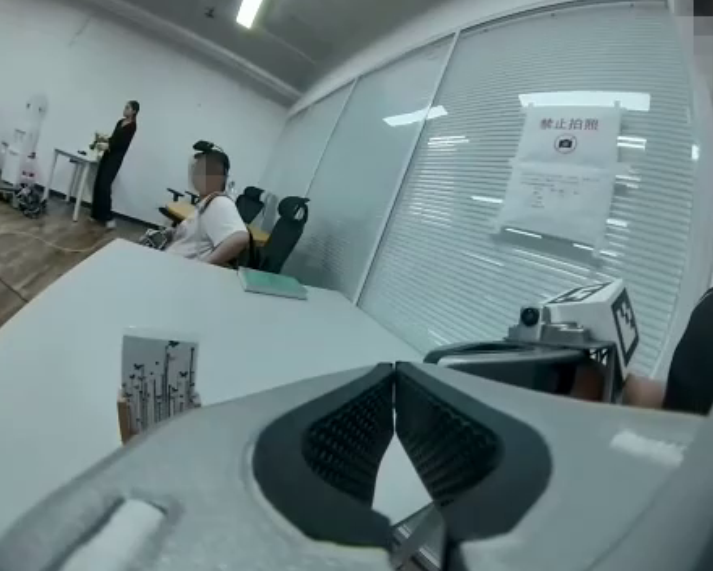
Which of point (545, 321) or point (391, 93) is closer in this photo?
point (545, 321)

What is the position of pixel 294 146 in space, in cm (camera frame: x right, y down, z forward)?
(-79.6, -162.2, 264.2)

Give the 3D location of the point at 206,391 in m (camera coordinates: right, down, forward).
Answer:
(-0.255, 0.184, 0.390)

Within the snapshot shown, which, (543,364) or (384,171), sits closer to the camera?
(543,364)

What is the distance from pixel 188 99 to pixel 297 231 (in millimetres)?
3403

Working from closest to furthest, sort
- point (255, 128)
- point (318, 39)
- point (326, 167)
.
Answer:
point (326, 167) → point (318, 39) → point (255, 128)

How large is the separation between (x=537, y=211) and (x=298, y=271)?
5.058 ft

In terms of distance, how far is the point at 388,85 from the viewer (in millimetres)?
1353

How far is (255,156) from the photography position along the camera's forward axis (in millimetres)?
3396

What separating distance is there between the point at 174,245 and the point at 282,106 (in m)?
3.478

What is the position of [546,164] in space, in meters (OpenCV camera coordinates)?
(0.583, -0.361, 0.554)

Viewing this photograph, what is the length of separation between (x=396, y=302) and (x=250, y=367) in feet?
2.084

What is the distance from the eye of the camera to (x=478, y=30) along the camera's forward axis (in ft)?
2.530

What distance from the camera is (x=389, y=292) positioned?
1035 millimetres

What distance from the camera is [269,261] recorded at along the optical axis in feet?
4.556

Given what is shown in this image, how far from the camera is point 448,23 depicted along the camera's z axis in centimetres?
95.1

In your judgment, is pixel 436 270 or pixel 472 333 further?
pixel 436 270

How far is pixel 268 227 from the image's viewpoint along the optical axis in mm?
2693

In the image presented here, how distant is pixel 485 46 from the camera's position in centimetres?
74.3

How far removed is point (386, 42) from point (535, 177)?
204.1 cm

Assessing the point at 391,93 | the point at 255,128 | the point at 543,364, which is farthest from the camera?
the point at 255,128

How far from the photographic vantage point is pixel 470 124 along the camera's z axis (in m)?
0.798

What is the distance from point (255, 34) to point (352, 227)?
3.452m
